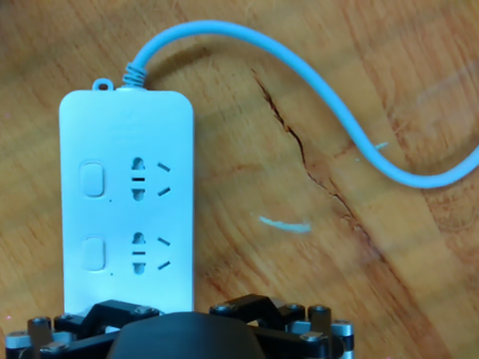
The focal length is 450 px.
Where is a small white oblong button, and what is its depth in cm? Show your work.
Position in the image: (94, 181)
Edge pixels: (92, 163), (92, 196)
Size in pixels = 196 − 163 = 33 px
True size ≈ 1.9 cm
Distance = focal length × true size ÷ size in pixels = 450 × 1.9 ÷ 33 = 25.9 cm
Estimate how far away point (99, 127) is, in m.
0.248
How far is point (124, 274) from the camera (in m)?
0.257
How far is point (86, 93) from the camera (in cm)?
24.6
